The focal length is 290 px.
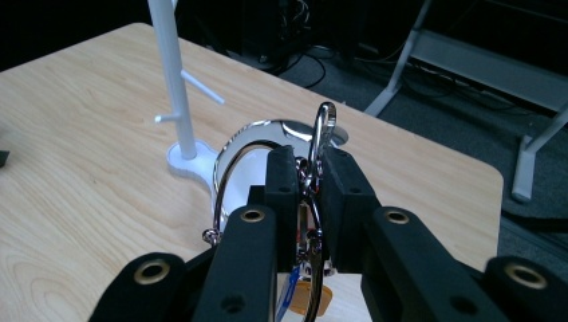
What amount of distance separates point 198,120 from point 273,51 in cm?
136.2

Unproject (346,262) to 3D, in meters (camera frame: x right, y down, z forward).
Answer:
(0.018, 0.028, 0.082)

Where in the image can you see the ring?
(320, 144)

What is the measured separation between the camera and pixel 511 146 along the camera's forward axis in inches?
57.03

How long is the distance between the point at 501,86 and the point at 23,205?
1730mm

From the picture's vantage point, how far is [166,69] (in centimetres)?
29.2

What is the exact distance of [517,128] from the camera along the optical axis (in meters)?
1.552

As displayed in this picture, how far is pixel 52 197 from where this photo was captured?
34.8 cm

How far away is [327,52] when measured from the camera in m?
1.944

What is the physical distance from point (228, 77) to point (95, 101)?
0.225 m

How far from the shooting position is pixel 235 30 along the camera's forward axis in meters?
1.701

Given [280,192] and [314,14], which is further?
[314,14]

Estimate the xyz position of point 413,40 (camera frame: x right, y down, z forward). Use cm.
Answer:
(64.2, -59.2, 143.3)

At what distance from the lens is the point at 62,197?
0.348 meters

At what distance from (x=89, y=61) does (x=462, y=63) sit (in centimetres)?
152.1

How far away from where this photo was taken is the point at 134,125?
1.450 feet

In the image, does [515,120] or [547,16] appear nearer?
[547,16]

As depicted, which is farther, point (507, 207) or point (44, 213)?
point (507, 207)
